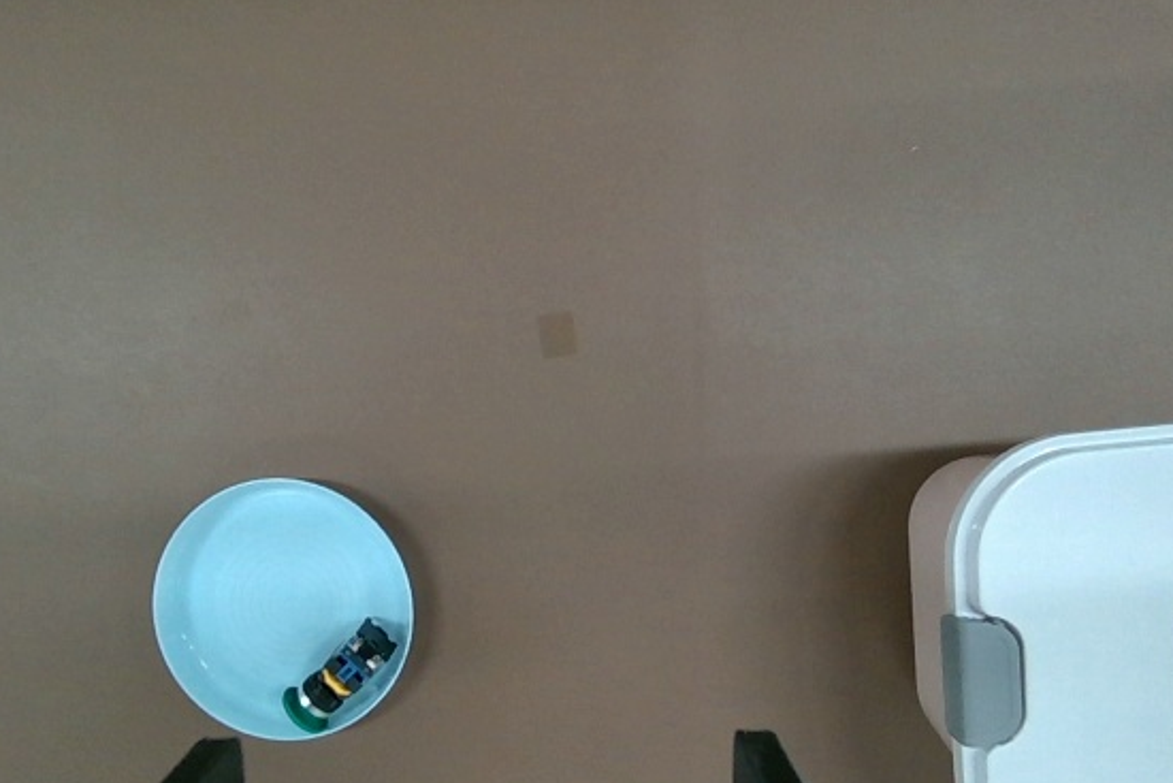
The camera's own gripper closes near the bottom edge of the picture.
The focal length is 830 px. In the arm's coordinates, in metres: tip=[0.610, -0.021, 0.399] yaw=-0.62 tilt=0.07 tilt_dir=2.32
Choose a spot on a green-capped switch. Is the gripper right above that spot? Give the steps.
Green-capped switch: at (344, 675)
Where the gripper would land: (574, 481)
Offset right in the picture ≈ -0.155 m
Offset up in the picture ≈ -0.123 m
Picture right, in the arm's axes = (cos(yaw), sin(yaw)) = (cos(-0.62), sin(-0.62)) = (0.814, -0.581)
Picture up, in the arm's axes = (-sin(yaw), cos(yaw)) = (0.581, 0.814)
Move = offset right × picture right + offset up × picture up = -0.155 × (0.814, -0.581) + (-0.123) × (0.581, 0.814) = (-0.198, -0.010) m
New position = tip + move = (0.610, -0.021) + (-0.198, -0.010) = (0.412, -0.031) m
Distance to move = √((-0.198)² + (-0.010)²) = 0.198 m
Lined up (within 0.02 m)? 0.198 ≥ 0.02, so no
